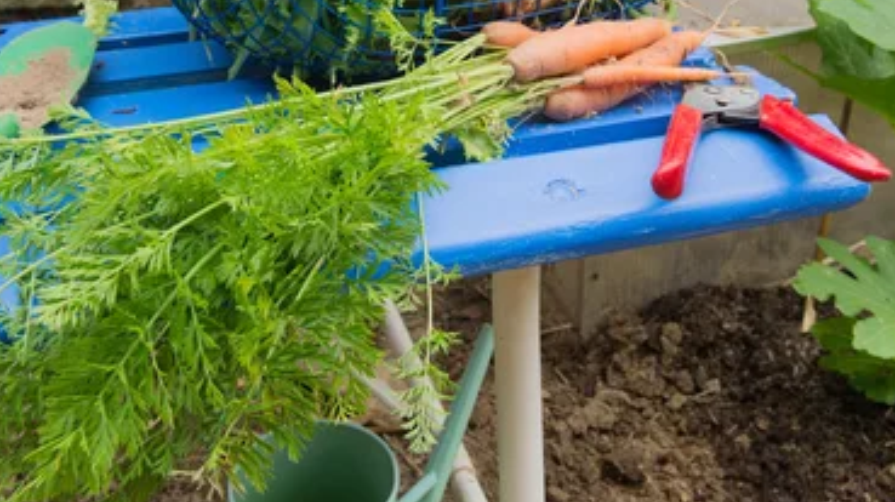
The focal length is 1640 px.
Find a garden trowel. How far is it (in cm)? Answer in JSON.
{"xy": [15, 100], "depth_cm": 105.9}
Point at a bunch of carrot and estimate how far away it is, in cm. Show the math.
Pixel: (597, 61)
Opposite edges: (483, 35), (721, 73)
Span in pixels = sqrt((721 - 483)^2 + (73 - 35)^2) = 241 px
Real span ≈ 15.5 cm
Depth = focal length * real span / span in pixels = 1640 * 15.5 / 241 = 105.5 cm
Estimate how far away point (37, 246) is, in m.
0.912
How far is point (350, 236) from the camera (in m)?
0.902
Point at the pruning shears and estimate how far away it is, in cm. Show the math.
Pixel: (753, 117)
Opposite edges: (668, 127), (891, 170)
Span in pixels = sqrt((891 - 668)^2 + (170 - 127)^2) = 227 px
Real span ≈ 14.3 cm
Depth = focal length * real span / span in pixels = 1640 * 14.3 / 227 = 103.3 cm
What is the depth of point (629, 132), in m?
1.063
